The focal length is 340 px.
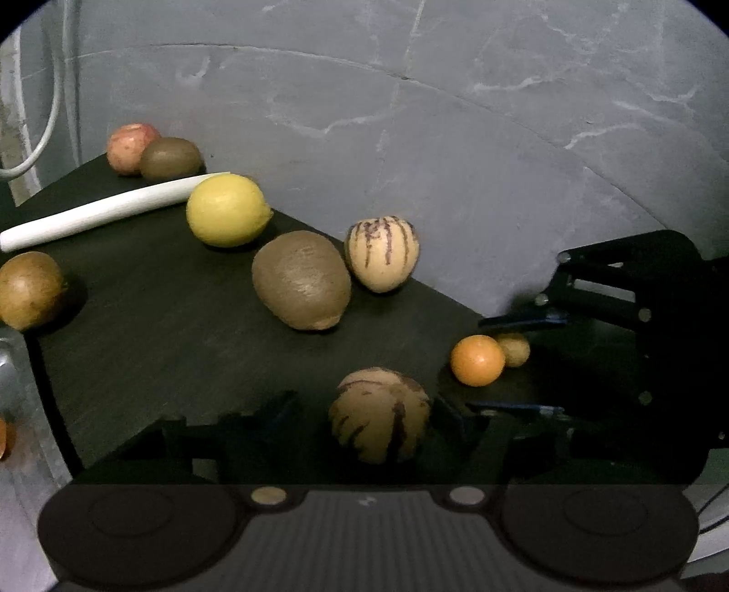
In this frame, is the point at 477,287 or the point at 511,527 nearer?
the point at 511,527

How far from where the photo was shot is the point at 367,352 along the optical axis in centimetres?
21.6

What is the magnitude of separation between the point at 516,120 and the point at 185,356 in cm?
24.3

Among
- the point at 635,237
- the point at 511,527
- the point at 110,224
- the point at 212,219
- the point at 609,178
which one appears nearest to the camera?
the point at 511,527

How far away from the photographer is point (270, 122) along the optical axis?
23.7cm

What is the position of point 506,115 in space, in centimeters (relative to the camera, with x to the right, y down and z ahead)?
(8.2, -11.9, 16.6)

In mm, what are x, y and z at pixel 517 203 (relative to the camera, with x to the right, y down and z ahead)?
(98, -73, 200)

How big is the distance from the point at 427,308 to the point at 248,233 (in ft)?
0.468

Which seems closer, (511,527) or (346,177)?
(511,527)

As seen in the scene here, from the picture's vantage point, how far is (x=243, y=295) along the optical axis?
0.222 m

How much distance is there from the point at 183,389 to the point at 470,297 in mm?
218

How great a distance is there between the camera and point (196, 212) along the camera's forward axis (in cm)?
21.1

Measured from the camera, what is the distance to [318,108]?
21.4cm

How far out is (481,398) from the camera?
0.212 meters

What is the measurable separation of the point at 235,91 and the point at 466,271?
246 millimetres

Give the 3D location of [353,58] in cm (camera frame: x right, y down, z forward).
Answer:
(-1.0, -17.0, 17.8)

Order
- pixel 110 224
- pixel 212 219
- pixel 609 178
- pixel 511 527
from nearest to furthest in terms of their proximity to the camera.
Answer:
pixel 511 527 < pixel 609 178 < pixel 212 219 < pixel 110 224

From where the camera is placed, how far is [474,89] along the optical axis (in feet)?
0.535

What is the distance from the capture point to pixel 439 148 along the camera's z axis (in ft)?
0.655

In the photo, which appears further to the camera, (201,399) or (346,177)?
(346,177)

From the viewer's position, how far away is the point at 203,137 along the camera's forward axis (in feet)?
0.904

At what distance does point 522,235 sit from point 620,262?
0.261 ft

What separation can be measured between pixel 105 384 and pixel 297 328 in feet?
0.421
